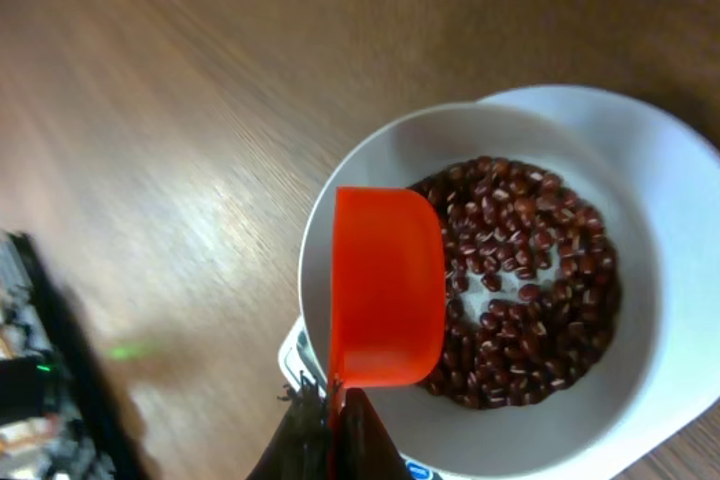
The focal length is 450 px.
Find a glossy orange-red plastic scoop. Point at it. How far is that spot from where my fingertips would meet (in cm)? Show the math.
Where the fingertips would meet: pixel (338, 409), depth ≈ 9.5 cm
Glossy orange-red plastic scoop: pixel (387, 269), depth ≈ 10.5 cm
Ahead = object depth − fingertip depth = 10.5 − 9.5 = 1.0 cm
Right of the fingertips ≈ 1.2 cm
Down from the fingertips ≈ -2.9 cm
Straight-line distance = √(ahead² + right² + down²) = √(1.0² + 1.2² + (-2.9)²) = 3.3 cm
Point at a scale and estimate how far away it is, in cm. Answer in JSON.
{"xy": [642, 139], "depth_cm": 15.1}
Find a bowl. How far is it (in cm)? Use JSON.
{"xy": [509, 440], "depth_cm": 14.8}
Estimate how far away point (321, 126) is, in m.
0.279
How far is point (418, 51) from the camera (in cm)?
24.1
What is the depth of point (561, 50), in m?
0.200
